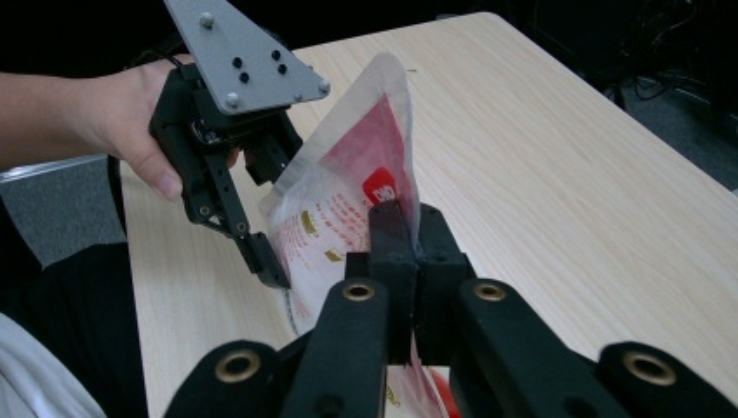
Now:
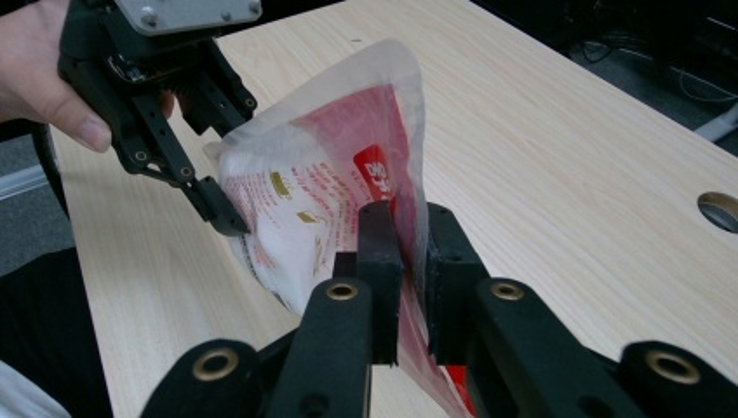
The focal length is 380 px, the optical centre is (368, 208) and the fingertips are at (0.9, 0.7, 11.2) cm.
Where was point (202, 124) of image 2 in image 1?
[262, 178]
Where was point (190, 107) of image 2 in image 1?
[253, 161]
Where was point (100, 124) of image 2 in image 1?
[174, 178]
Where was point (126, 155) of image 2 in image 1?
[192, 209]
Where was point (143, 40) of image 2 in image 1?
[225, 117]
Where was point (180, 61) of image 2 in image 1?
[251, 127]
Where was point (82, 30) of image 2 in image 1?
[175, 98]
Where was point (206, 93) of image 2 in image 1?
[270, 152]
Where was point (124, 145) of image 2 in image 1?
[192, 200]
